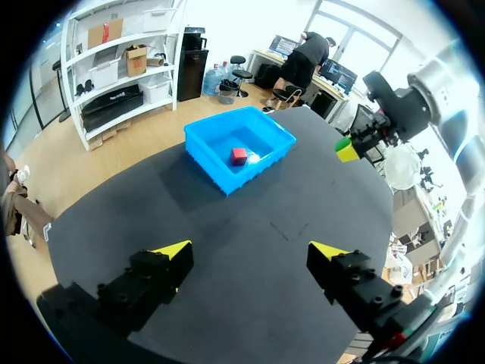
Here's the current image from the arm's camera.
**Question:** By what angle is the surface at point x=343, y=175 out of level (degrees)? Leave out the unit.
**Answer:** 0

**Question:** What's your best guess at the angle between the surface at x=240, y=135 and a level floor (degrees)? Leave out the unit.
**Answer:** 4

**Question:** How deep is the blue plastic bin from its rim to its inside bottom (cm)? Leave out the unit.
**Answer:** 6.7

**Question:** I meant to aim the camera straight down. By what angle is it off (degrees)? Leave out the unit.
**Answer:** 39

